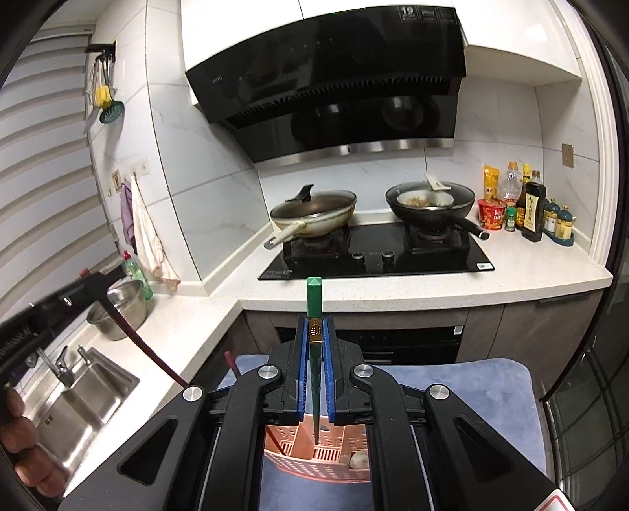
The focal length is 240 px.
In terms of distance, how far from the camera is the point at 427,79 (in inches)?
21.79

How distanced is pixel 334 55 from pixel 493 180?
2.715 feet

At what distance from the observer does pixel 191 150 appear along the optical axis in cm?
69.8

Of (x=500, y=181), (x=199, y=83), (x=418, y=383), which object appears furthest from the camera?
(x=500, y=181)

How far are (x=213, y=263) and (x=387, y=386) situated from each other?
0.856 meters

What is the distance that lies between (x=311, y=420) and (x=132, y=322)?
2.328 ft

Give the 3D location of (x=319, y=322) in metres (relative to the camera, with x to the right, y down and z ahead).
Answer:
(0.002, 0.029, 0.119)

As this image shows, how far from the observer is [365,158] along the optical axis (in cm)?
98.5

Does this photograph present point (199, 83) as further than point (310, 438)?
Yes

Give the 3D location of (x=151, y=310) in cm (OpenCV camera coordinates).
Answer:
(-61.9, 17.4, 75.4)

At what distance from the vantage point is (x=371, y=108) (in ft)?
2.455

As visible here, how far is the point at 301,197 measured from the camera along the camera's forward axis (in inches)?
32.29

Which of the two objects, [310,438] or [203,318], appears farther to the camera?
[203,318]

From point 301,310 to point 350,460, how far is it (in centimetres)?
44.5

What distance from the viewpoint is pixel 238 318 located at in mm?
737

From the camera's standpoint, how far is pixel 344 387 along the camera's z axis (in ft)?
0.233

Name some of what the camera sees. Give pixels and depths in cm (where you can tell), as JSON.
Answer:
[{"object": "blue-grey mat", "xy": [464, 397]}, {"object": "green chopstick", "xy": [315, 354], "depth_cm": 12.0}, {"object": "white countertop", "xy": [433, 283], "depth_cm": 60.6}]

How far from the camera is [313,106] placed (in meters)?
0.770
